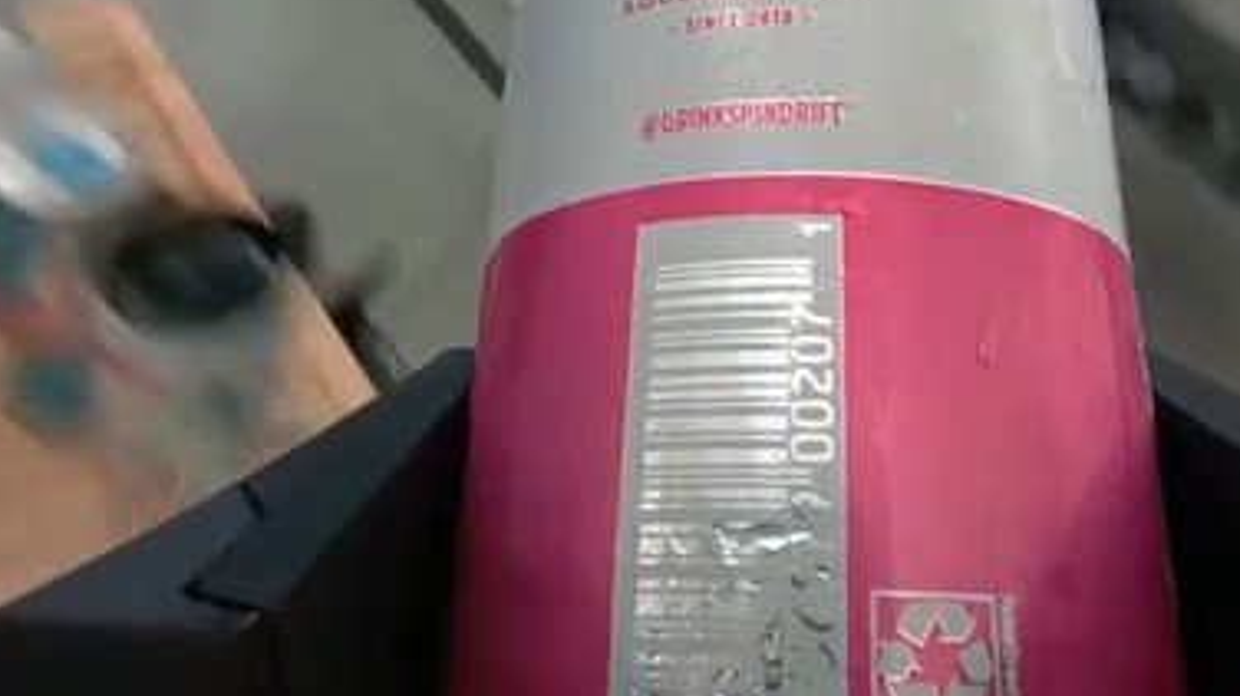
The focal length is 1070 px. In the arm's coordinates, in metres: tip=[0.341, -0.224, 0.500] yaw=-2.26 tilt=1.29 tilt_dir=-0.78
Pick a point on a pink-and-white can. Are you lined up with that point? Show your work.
Pink-and-white can: pixel (793, 100)
Spot straight below the gripper: (807, 384)
Offset right in the image: about -0.014 m
Offset up in the image: about -0.002 m
Image right, in the arm's axes = (cos(yaw), sin(yaw)) = (cos(-2.26), sin(-2.26)) = (-0.636, -0.772)
Image up, in the arm's axes = (-sin(yaw), cos(yaw)) = (0.772, -0.636)
Move = offset right * image right + offset up * image up = -0.014 * (-0.636, -0.772) + (-0.002) * (0.772, -0.636) = (0.007, 0.012) m
Target = tip + move = (0.341, -0.224) + (0.007, 0.012) = (0.348, -0.212) m
Distance to move = sqrt(0.007^2 + 0.012^2) = 0.014 m
Lined up (within 0.02 m)? 0.014 < 0.02, so yes
